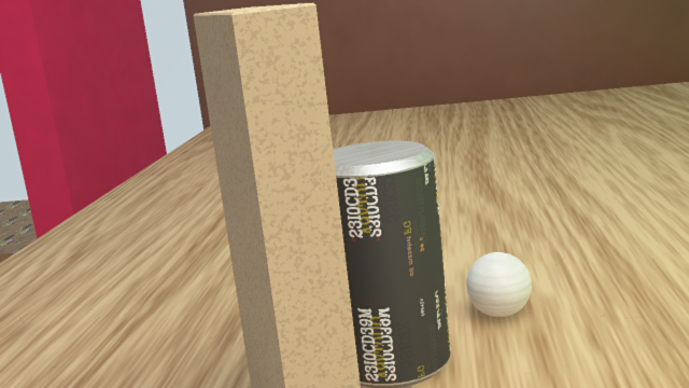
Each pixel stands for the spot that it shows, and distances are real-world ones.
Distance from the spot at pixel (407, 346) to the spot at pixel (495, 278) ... 0.088 m
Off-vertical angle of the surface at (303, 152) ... 0 degrees
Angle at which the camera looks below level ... 15 degrees
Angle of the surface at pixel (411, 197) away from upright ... 0 degrees
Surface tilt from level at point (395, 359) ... 90 degrees
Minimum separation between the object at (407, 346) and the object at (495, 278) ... 0.034 m
